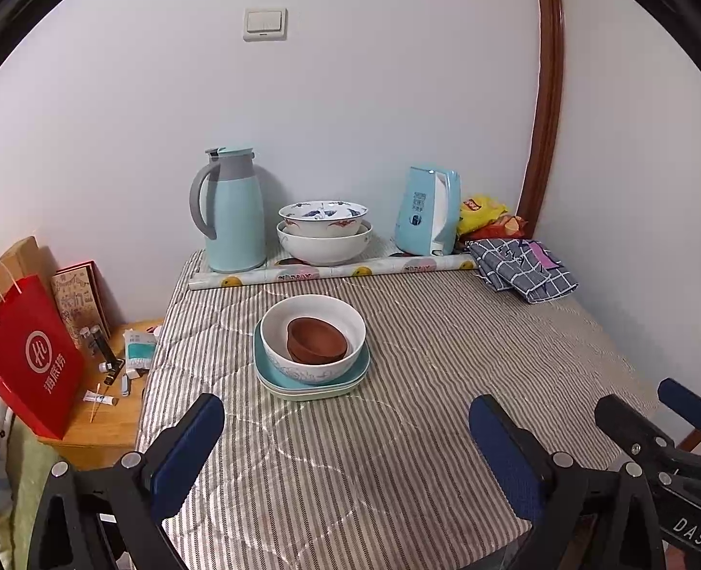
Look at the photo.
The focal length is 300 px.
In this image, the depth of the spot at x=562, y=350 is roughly 43.8 cm.
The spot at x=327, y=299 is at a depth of 38.5 cm.
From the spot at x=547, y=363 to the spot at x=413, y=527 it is 35.1 cm.
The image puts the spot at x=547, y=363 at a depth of 40.7 cm.
